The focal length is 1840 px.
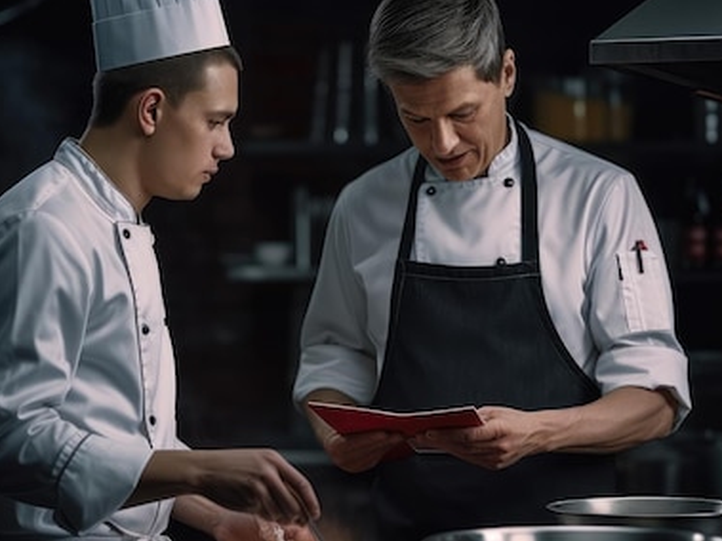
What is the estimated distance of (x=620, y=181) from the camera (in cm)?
303

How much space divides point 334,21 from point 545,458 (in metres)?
3.11

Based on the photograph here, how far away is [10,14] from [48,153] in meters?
0.44

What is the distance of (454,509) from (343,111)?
2.73 meters

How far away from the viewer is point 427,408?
297 cm

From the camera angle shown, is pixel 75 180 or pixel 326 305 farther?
pixel 326 305

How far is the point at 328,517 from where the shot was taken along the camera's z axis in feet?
14.4

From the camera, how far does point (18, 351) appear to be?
2.16 meters

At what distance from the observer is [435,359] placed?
299 centimetres

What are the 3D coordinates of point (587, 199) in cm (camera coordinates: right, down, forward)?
(37, -12, 300)

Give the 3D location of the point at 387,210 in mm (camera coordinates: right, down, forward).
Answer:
(45, -101, 3099)

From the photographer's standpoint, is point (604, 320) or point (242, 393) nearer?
point (604, 320)

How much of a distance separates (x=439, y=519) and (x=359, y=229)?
506 millimetres

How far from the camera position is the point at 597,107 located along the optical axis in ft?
17.9

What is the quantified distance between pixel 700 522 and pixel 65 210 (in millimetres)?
855

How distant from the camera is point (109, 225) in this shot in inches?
92.2

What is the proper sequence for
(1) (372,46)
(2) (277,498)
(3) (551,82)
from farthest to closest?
1. (3) (551,82)
2. (1) (372,46)
3. (2) (277,498)

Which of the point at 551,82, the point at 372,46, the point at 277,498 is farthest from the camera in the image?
the point at 551,82

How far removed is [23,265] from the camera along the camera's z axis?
2197 millimetres

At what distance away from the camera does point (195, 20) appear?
2.47m

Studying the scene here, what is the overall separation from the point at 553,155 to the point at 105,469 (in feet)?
3.95

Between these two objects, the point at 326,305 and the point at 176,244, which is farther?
the point at 176,244

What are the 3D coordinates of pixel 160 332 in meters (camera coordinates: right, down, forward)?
(-0.26, 0.08, 2.39)
